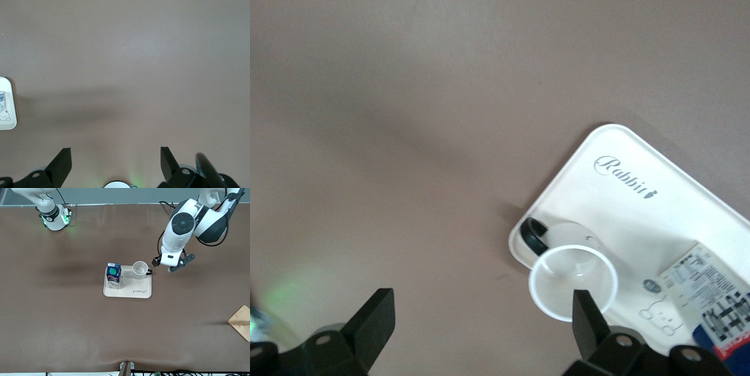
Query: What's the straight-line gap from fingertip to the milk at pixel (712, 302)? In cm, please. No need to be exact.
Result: 28 cm.
